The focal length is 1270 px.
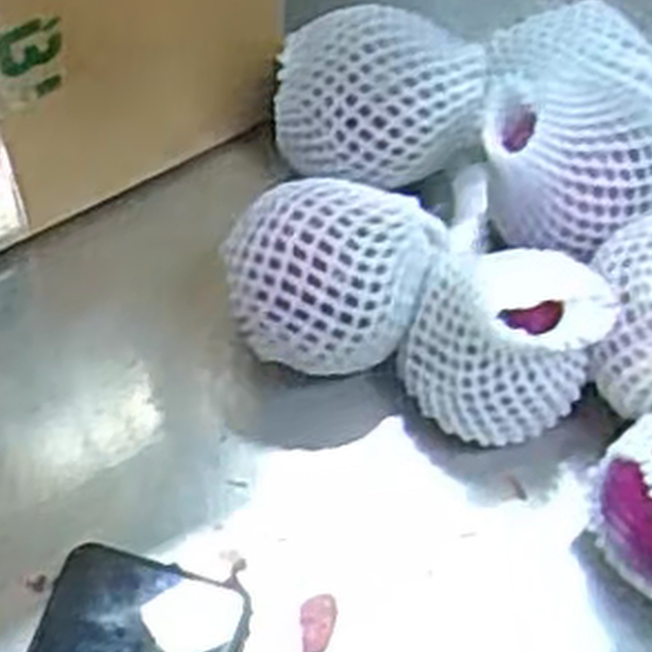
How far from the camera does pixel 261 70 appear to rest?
594 millimetres

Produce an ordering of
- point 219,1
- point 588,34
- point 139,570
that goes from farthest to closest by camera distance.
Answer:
1. point 588,34
2. point 219,1
3. point 139,570

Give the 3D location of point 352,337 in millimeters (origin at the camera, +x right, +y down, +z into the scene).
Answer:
(11, 5, 514)

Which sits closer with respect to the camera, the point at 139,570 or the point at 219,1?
the point at 139,570

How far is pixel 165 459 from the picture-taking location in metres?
0.542

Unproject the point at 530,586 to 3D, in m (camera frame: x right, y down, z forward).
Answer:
(0.084, 0.106, 0.515)

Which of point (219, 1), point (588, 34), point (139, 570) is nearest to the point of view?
point (139, 570)

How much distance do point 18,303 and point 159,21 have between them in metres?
0.141

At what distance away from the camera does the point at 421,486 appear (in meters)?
0.539

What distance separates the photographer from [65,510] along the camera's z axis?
1.737ft

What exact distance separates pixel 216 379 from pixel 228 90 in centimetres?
13.7

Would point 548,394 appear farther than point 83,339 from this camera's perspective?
No

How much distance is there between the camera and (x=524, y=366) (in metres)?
0.507

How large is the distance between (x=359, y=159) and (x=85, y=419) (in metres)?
0.166

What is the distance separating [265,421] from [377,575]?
0.281 ft

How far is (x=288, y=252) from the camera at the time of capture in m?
0.503

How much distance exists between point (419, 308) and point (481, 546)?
0.334 ft

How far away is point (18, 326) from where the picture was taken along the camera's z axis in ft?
1.904

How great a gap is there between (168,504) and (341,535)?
74 mm

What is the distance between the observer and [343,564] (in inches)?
20.44

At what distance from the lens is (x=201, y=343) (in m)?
0.567

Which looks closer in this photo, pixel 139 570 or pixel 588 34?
pixel 139 570

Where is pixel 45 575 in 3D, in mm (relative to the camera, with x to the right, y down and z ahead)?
(-116, 103, 515)
